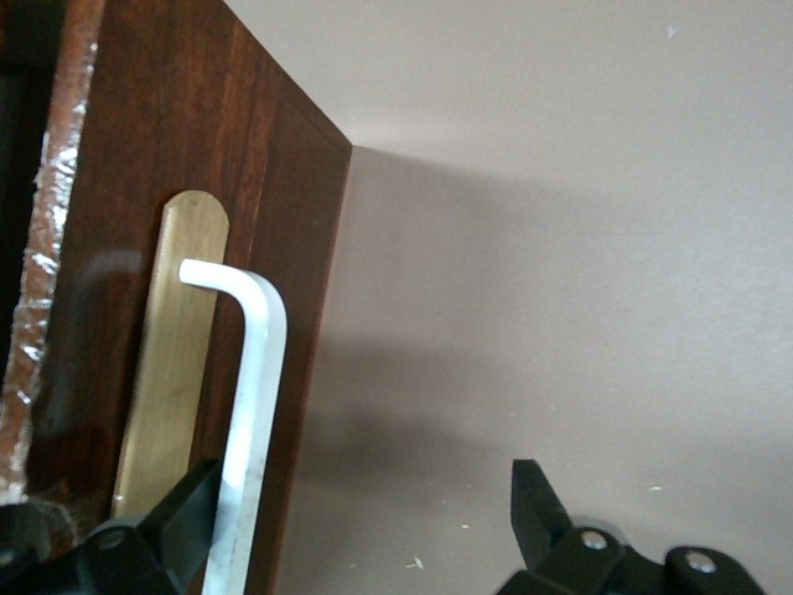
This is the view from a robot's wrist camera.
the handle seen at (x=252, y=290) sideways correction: Left by 33 mm
